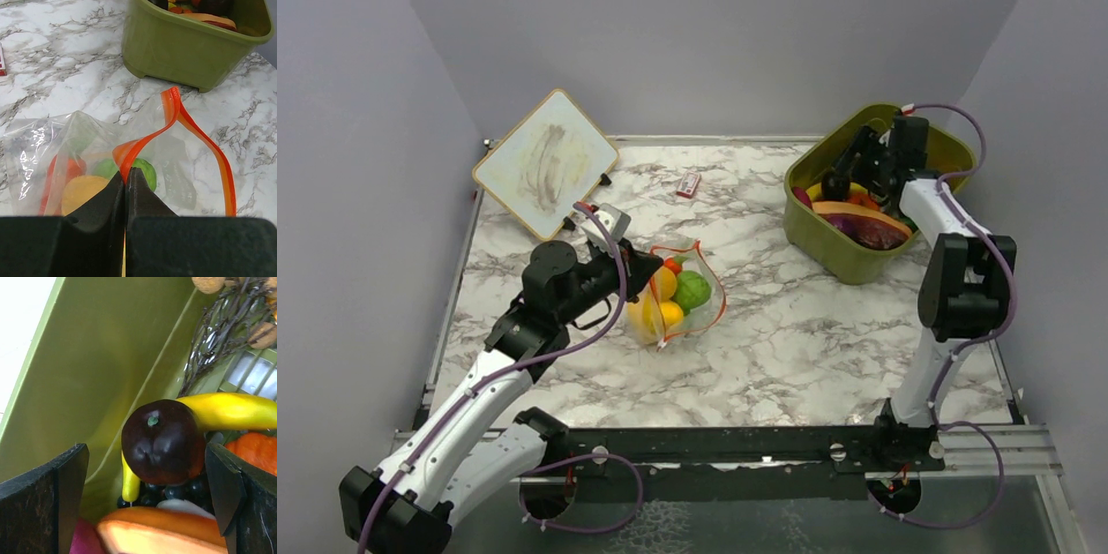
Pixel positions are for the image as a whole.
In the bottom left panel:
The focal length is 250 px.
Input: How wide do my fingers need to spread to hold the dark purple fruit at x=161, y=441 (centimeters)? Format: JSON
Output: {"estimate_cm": 5.5}
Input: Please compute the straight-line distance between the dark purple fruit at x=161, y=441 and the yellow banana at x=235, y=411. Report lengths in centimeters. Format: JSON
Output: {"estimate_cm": 6.3}
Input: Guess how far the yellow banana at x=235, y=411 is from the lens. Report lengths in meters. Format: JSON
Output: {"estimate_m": 0.188}
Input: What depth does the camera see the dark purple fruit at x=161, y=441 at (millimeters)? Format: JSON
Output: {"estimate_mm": 166}
